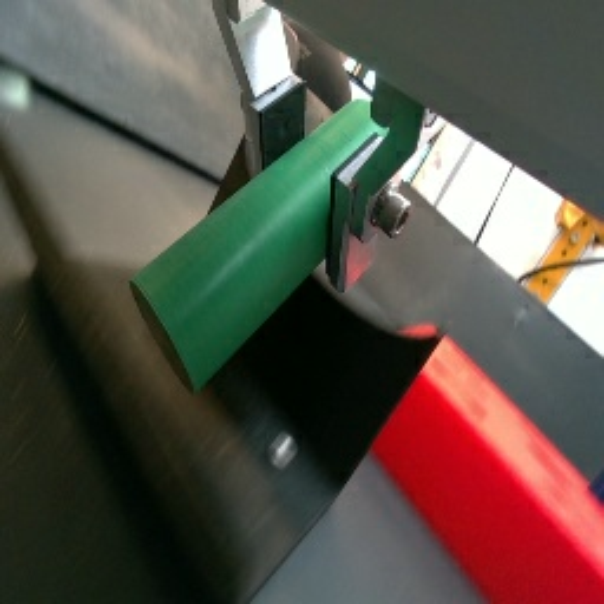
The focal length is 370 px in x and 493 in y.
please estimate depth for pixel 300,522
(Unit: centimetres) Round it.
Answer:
Its depth is about 13 centimetres.
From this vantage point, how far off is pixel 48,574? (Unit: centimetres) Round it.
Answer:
8 centimetres from the camera.
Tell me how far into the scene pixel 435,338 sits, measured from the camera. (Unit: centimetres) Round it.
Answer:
About 14 centimetres.
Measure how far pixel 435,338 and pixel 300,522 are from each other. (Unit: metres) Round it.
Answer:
Around 0.07 metres, point to point.
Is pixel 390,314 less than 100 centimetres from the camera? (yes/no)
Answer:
yes
